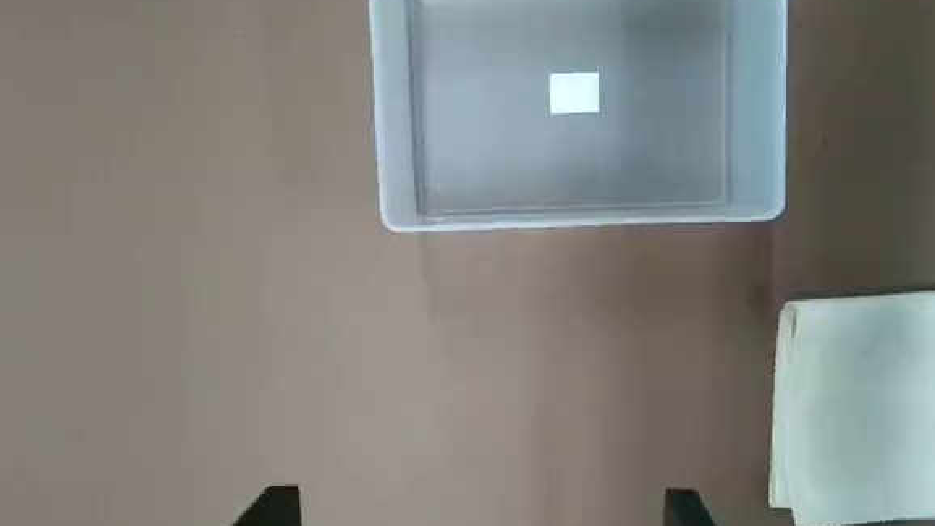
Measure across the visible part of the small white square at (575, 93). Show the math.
Real size ≈ 4.4 cm
Endpoints: (550, 93), (597, 93)
Size in pixels = 597 − 550 = 47 px
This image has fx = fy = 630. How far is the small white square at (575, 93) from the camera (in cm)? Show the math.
Distance from the camera = focal length × real size ÷ size in pixels = 630 × 4.4 ÷ 47 = 59.0 cm
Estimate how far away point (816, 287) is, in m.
0.607
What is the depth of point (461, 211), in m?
0.600
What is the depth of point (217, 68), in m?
0.583
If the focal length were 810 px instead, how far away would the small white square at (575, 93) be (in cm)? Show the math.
Distance from the camera = focal length × real size ÷ size in pixels = 810 × 4.4 ÷ 47 = 75.8 cm
